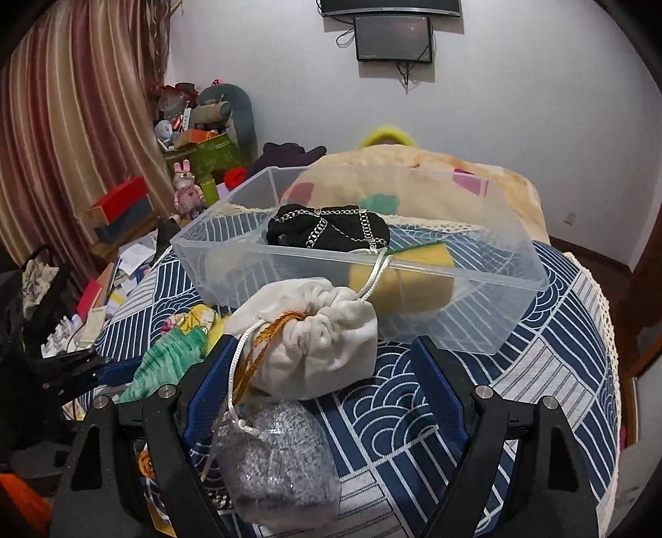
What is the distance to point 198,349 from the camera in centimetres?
15.4

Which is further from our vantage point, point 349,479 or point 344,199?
point 344,199

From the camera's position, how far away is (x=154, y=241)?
32.49 inches

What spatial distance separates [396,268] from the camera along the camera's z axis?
0.124m

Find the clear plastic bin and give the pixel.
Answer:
[476, 265]

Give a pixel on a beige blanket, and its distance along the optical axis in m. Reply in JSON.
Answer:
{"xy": [414, 178], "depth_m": 0.240}

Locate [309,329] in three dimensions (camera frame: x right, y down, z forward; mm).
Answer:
(-7, 25, 116)

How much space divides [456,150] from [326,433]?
152.4cm

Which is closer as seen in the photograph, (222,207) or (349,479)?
(349,479)

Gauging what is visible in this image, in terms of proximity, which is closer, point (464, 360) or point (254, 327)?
point (254, 327)

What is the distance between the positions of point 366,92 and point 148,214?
1.303 m

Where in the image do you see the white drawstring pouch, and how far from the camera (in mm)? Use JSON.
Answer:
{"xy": [319, 335], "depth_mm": 116}

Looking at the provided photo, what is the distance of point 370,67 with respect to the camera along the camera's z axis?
105.0 cm

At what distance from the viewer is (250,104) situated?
1.391 meters

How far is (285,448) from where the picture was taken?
0.092m

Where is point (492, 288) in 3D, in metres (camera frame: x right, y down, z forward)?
(0.086, 0.007, 0.110)

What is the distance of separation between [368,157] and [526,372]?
2.186 feet

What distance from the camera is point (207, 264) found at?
17.8cm

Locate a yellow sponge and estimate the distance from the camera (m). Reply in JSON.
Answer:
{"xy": [410, 282], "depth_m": 0.127}

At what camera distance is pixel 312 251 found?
14.1 centimetres

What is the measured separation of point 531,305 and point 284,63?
1.715 meters
